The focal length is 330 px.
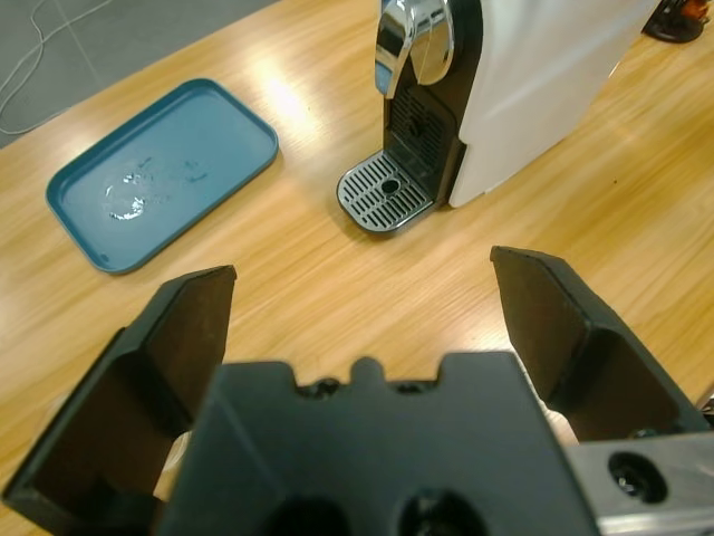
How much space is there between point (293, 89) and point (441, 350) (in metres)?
0.362

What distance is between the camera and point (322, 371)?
0.987ft

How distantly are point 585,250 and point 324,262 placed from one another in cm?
26.2

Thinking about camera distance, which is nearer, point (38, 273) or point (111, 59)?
point (38, 273)

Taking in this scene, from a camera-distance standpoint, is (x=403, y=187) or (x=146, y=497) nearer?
(x=146, y=497)

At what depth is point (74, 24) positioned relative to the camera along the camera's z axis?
5.332 ft

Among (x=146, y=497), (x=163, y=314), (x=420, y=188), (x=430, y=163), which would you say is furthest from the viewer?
(x=420, y=188)

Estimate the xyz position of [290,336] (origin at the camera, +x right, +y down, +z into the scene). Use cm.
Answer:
(-7.0, 4.5, 31.3)

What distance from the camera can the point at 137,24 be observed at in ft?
5.225

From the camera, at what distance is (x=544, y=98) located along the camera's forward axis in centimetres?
26.3

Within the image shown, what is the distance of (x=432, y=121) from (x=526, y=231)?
0.158 metres

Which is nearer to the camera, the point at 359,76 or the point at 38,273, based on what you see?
the point at 38,273

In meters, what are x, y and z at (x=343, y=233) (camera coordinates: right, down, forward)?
(-0.022, -0.058, 0.347)

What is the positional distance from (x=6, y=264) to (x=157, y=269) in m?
0.178

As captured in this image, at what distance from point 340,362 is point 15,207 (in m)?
0.424

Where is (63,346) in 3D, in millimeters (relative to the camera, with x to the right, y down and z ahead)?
(-292, 55, 316)

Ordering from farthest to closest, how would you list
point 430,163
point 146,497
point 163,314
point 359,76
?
point 359,76 → point 430,163 → point 163,314 → point 146,497

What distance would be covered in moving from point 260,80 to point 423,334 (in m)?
0.378

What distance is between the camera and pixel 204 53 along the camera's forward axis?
0.443 metres

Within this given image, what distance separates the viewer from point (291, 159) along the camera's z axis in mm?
380

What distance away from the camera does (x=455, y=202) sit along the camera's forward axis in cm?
33.3

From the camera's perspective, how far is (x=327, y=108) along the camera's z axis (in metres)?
0.403

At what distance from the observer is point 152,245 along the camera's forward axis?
1.134 feet
